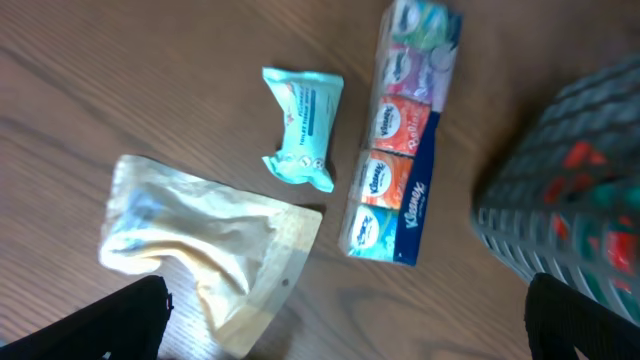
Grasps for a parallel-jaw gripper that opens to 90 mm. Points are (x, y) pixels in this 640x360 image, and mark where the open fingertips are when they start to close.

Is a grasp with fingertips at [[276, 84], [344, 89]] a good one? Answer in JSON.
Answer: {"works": false, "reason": "finger_hits_object"}

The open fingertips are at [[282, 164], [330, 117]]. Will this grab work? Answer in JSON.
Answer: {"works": false, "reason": "too_narrow"}

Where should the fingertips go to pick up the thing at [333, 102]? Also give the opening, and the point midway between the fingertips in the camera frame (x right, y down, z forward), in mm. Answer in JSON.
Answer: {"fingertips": [[275, 130], [341, 132]], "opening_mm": 71, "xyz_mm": [-15, -52, 350]}

